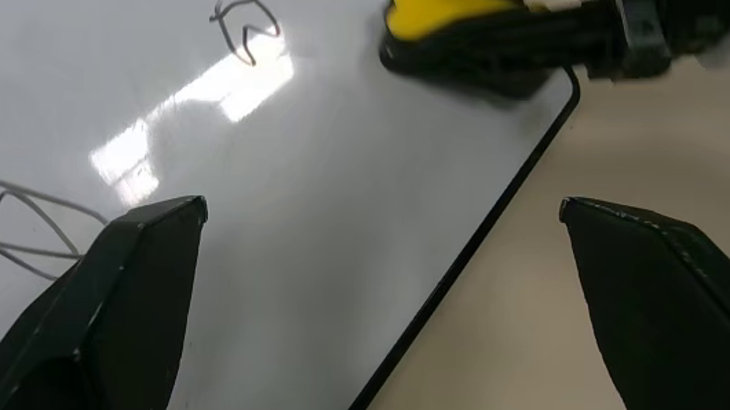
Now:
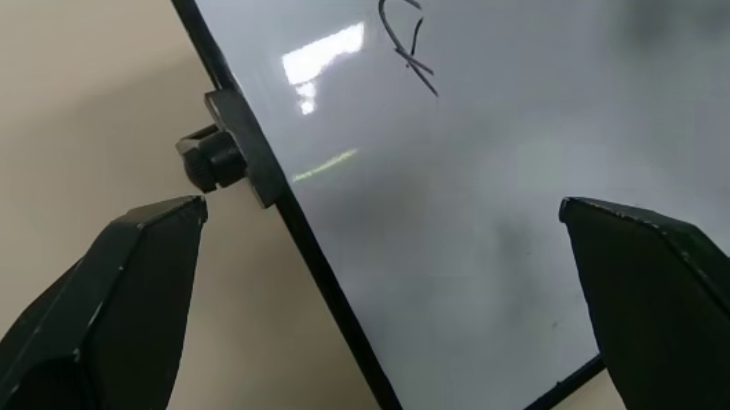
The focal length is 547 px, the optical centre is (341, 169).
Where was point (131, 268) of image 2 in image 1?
on the gripper
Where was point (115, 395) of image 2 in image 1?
on the gripper
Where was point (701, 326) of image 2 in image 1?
on the gripper
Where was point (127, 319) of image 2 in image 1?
on the gripper
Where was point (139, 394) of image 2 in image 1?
on the gripper
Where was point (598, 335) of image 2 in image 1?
on the gripper
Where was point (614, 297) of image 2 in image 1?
on the gripper
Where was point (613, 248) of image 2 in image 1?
on the gripper
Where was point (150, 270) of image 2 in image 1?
on the gripper
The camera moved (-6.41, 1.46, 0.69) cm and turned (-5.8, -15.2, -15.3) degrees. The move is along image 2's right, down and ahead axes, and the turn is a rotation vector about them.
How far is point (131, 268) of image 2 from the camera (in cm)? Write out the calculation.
In image 1: it moves with the camera, so can't triangulate
Estimated depth ≈ 7.1 cm
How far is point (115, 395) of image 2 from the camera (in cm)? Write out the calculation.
In image 1: it moves with the camera, so can't triangulate
Estimated depth ≈ 6.6 cm
